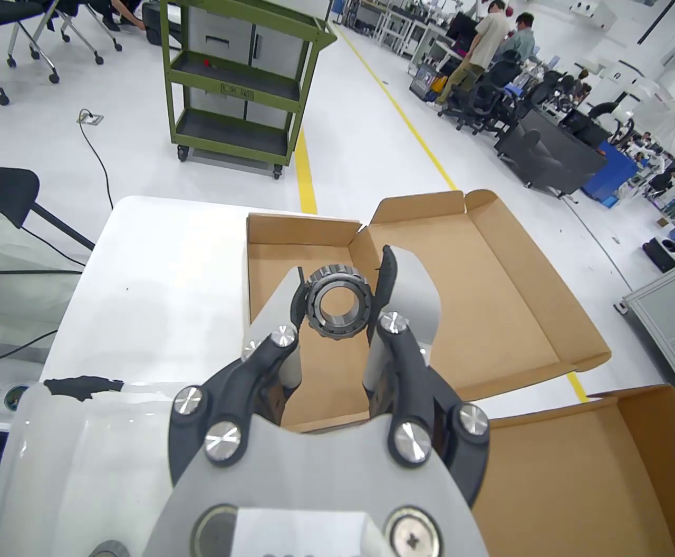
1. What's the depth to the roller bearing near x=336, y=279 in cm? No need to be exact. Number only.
12
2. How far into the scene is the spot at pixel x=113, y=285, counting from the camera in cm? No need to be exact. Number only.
36
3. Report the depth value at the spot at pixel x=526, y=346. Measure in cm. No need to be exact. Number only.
35
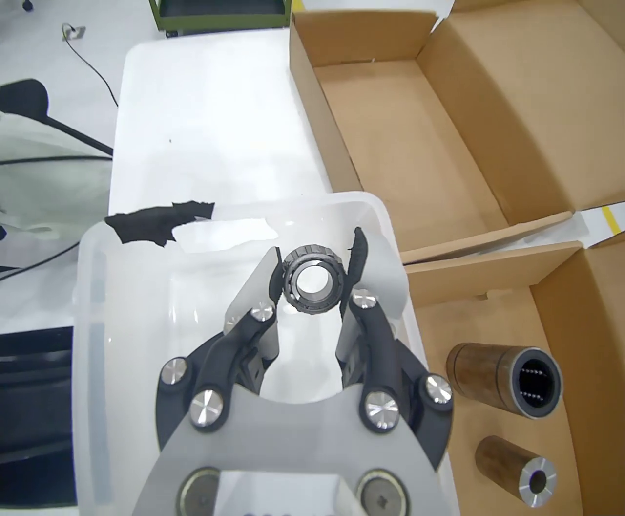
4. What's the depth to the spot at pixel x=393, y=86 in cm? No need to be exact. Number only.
32
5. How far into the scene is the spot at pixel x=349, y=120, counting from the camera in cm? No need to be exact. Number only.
30
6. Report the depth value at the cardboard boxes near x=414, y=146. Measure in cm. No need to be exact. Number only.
29
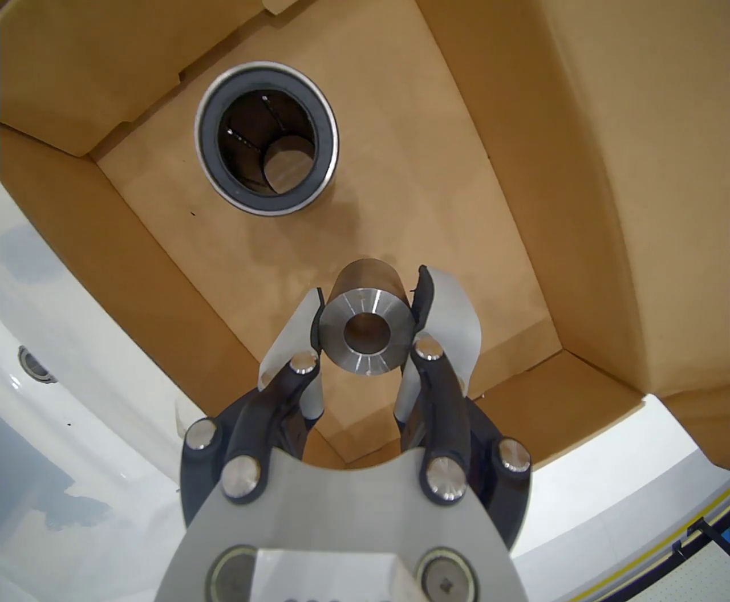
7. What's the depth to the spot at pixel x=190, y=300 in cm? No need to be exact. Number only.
17
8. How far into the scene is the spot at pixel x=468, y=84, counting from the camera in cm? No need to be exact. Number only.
14
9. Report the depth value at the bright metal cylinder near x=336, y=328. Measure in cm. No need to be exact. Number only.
11
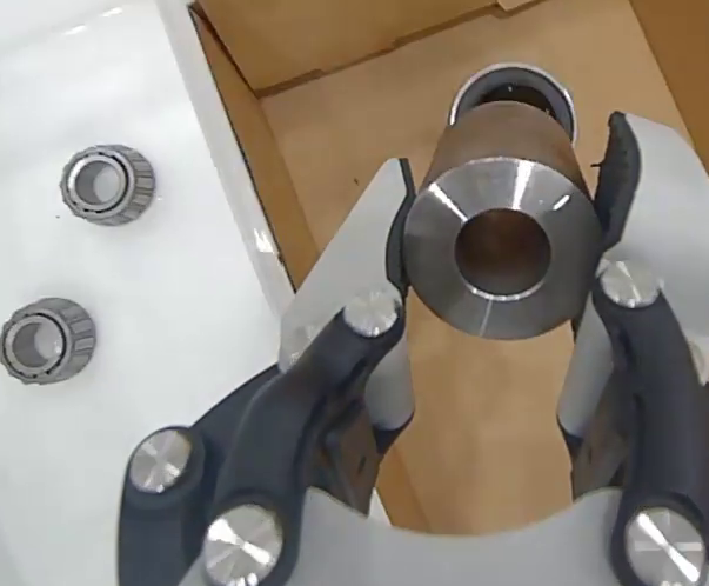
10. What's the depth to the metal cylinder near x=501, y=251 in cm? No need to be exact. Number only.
11
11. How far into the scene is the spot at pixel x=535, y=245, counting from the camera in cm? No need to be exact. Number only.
11
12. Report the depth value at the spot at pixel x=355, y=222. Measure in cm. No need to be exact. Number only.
11
